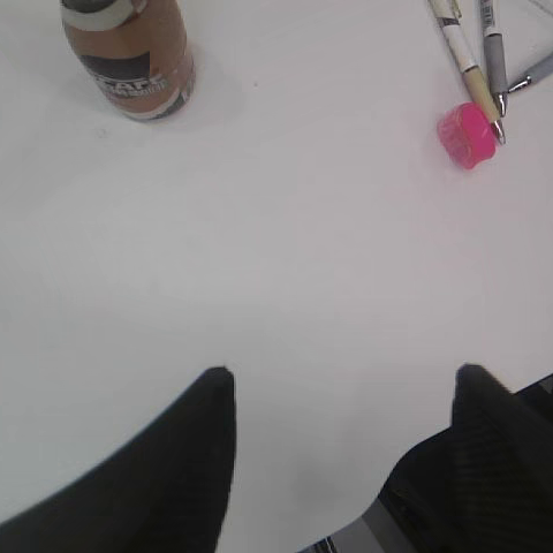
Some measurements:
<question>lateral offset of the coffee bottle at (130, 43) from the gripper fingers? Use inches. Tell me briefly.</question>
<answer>For the coffee bottle at (130, 43): 3.9 inches left.</answer>
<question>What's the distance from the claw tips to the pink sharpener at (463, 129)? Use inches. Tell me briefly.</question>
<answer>10.6 inches away.</answer>
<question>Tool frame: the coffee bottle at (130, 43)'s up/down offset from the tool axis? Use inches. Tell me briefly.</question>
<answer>2.8 inches up in the wrist view.</answer>
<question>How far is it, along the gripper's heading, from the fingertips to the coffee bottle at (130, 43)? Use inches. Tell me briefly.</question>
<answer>About 7.2 inches.</answer>
